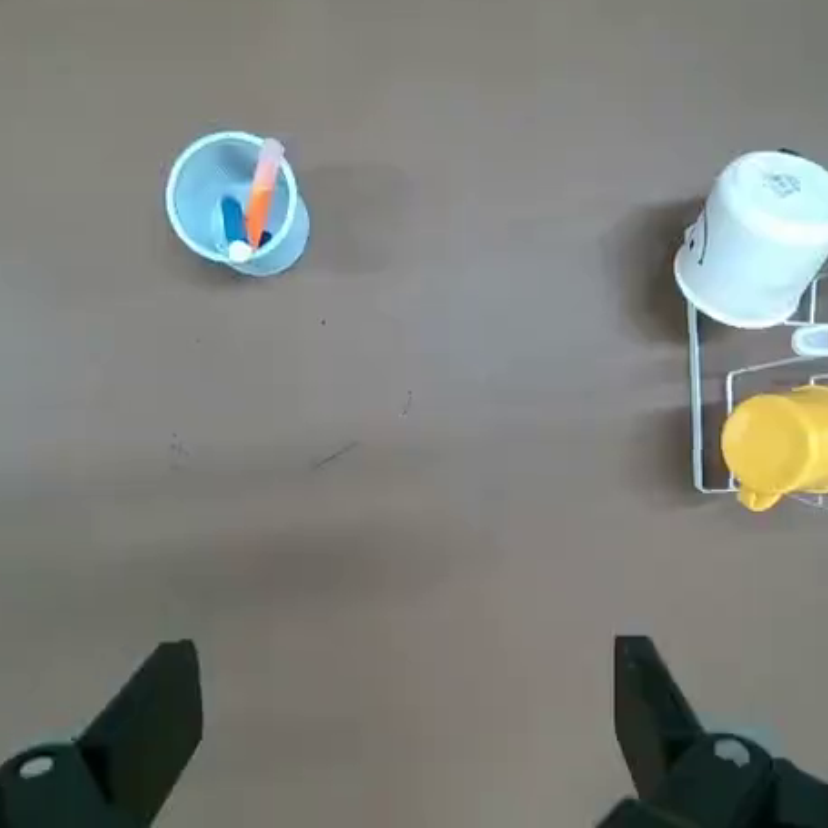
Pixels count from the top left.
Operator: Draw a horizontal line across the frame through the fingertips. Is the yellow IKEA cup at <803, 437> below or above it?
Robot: Above.
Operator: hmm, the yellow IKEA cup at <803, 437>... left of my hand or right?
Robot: Right.
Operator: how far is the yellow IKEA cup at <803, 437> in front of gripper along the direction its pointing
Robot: Roughly 285 mm.
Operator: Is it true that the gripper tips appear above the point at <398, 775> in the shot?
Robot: Yes.
